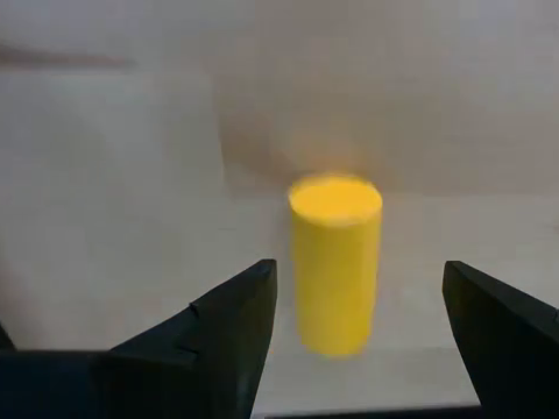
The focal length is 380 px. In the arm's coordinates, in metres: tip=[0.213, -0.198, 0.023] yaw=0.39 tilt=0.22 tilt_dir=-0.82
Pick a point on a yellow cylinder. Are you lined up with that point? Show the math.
Yellow cylinder: pixel (334, 262)
Where the gripper would land: (361, 254)
Gap right in the image ≈ -0.008 m
Gap up in the image ≈ -0.002 m
Image right, in the arm's axes = (cos(yaw), sin(yaw)) = (cos(0.39), sin(0.39)) = (0.925, 0.380)
Image up, in the arm's axes = (-sin(yaw), cos(yaw)) = (-0.380, 0.925)
Move = gap right × image right + gap up × image up = -0.008 × (0.925, 0.380) + (-0.002) × (-0.380, 0.925) = (-0.007, -0.005) m
New position = tip + move = (0.213, -0.198) + (-0.007, -0.005) = (0.206, -0.203) m
Distance to move = √((-0.007)² + (-0.005)²) = 0.009 m
Lined up (within 0.02 m)? 0.009 < 0.02, so yes
